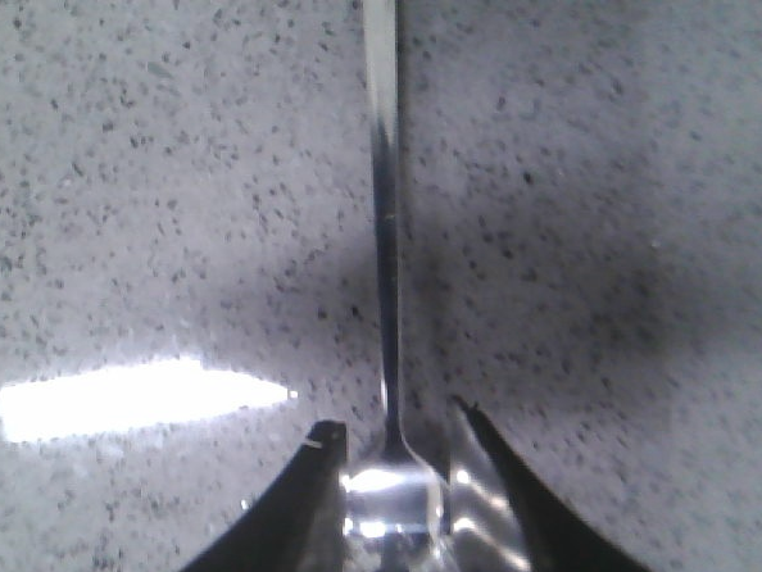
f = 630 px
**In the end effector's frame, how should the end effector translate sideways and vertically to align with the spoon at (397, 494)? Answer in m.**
0.002 to the left, 0.043 down

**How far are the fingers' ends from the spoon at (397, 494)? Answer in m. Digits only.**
0.063

